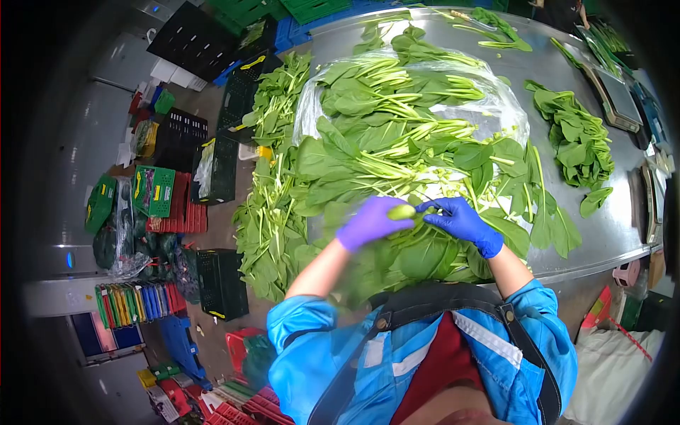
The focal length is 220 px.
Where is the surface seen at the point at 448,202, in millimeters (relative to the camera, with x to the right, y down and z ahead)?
(168, -41, 345)

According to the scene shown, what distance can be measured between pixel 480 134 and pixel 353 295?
0.574 meters

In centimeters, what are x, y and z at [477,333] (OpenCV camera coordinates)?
(14.1, 11.7, 18.9)

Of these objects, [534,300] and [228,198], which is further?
[228,198]

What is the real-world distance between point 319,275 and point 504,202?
0.497 meters

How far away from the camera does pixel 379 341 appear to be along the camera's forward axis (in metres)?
0.226

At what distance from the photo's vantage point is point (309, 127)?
0.655m

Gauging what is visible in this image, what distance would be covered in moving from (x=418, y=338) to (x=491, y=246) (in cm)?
21.7

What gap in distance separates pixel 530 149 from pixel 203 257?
2256 millimetres

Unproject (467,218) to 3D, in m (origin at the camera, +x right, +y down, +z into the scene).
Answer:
(0.197, -0.014, 0.328)

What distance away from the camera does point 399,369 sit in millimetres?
180

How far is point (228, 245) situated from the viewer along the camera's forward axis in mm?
1775

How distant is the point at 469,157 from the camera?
0.475m

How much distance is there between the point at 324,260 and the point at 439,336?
0.714 ft

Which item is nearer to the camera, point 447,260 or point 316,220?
point 447,260

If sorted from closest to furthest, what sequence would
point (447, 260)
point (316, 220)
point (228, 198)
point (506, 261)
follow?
point (506, 261)
point (447, 260)
point (316, 220)
point (228, 198)

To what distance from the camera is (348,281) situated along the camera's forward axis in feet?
1.870

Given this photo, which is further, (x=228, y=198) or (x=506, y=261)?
(x=228, y=198)

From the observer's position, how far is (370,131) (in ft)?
1.902

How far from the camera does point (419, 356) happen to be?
0.646ft

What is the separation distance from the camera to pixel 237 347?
4.573ft

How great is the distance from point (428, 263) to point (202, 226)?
6.866ft

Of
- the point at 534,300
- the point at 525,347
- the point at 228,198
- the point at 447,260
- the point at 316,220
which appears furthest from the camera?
the point at 228,198
